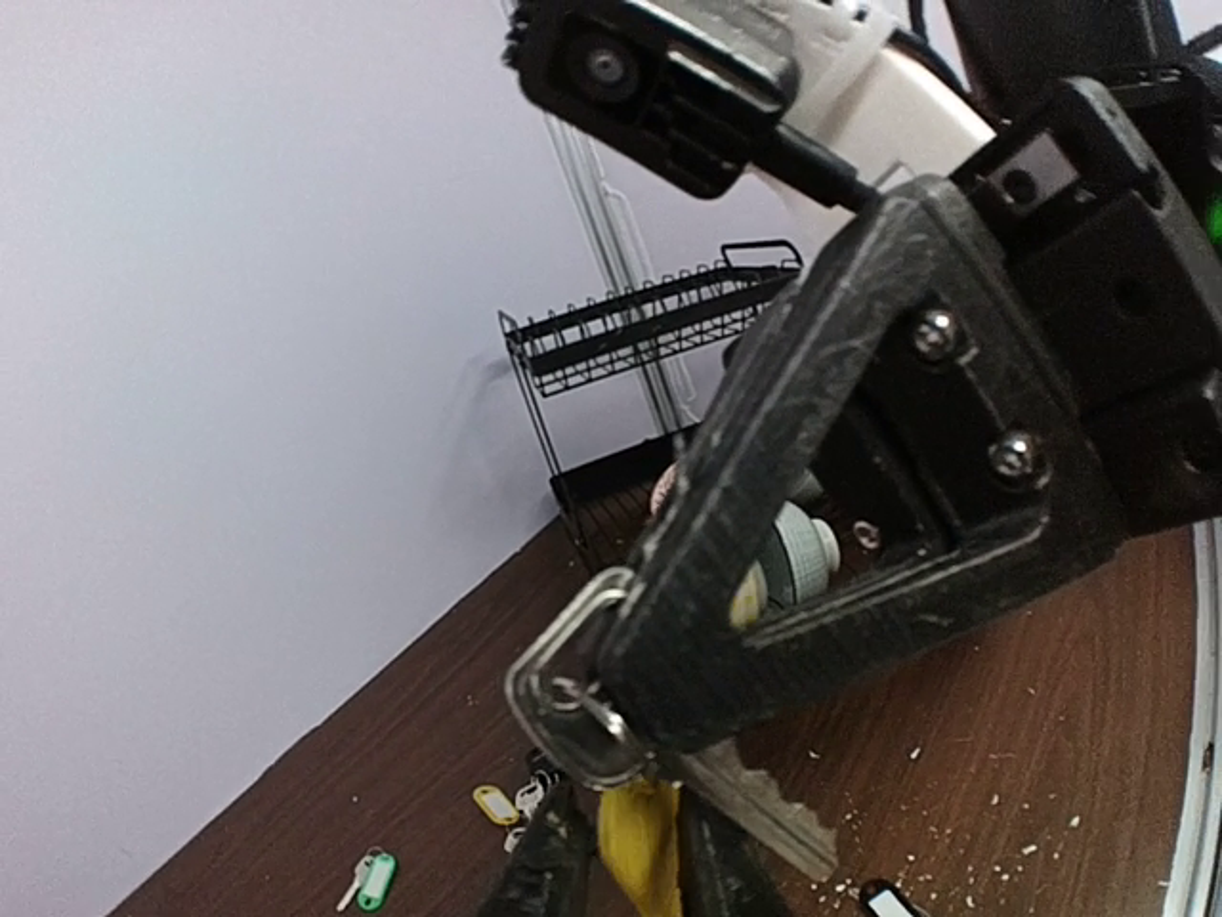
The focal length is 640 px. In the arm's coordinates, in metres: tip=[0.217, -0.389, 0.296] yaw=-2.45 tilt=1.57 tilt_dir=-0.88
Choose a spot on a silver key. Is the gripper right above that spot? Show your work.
Silver key: at (749, 797)
Going straight down, the gripper lands at: (635, 805)
Gap right in the image ≈ 0.019 m
Gap up in the image ≈ -0.012 m
Image right, in the arm's axes = (cos(yaw), sin(yaw)) = (cos(-2.45), sin(-2.45)) = (-0.770, -0.638)
Image up, in the arm's axes = (-sin(yaw), cos(yaw)) = (0.638, -0.770)
Move = gap right × image right + gap up × image up = 0.019 × (-0.770, -0.638) + (-0.012) × (0.638, -0.770) = (-0.022, -0.003) m
Goal = tip + move = (0.217, -0.389) + (-0.022, -0.003) = (0.195, -0.392) m
Distance to move = √((-0.022)² + (-0.003)²) = 0.022 m
Lined up (within 0.02 m)? 0.022 ≥ 0.02, so no
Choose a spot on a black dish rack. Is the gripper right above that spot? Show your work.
Black dish rack: at (613, 335)
Going straight down, the gripper lands at: (635, 805)
Gap right in the image ≈ -0.026 m
Gap up in the image ≈ 0.441 m
Image right, in the arm's axes = (cos(yaw), sin(yaw)) = (cos(-2.45), sin(-2.45)) = (-0.770, -0.638)
Image up, in the arm's axes = (-sin(yaw), cos(yaw)) = (0.638, -0.770)
Move = gap right × image right + gap up × image up = -0.026 × (-0.770, -0.638) + 0.441 × (0.638, -0.770) = (0.301, -0.323) m
Goal = tip + move = (0.217, -0.389) + (0.301, -0.323) = (0.518, -0.712) m
Distance to move = √(0.301² + (-0.323)²) = 0.442 m
Lined up (within 0.02 m)? 0.442 ≥ 0.02, so no
